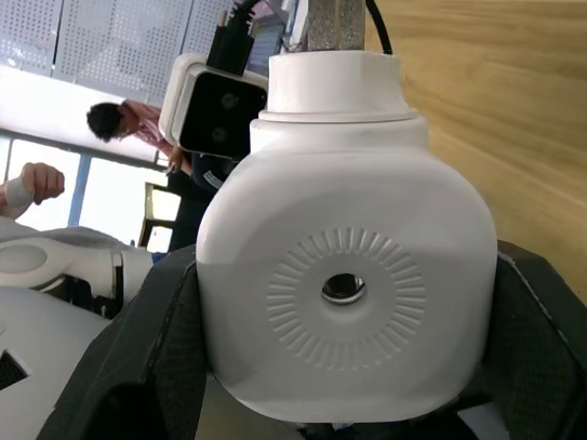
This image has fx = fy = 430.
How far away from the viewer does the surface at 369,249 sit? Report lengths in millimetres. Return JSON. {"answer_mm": 77}
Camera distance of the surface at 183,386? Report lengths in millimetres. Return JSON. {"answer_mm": 72}
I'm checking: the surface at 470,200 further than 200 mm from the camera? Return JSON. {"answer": false}
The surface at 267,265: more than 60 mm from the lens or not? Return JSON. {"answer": true}
